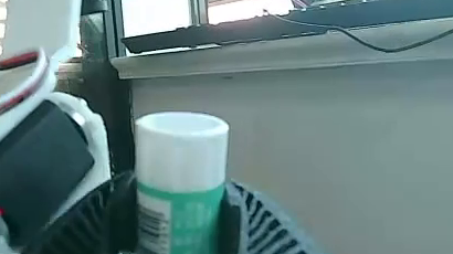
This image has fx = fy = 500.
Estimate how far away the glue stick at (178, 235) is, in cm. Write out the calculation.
Physical size ~ 1.8 cm
Edges: (138, 235), (217, 236)
Apparent size = sqrt((217 - 138)**2 + (236 - 235)**2) = 79 px
Depth = focal length * physical size / apparent size = 500 * 1.8 / 79 = 11.4 cm
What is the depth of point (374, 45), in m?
0.401
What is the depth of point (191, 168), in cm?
11.0
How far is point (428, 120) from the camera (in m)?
0.431
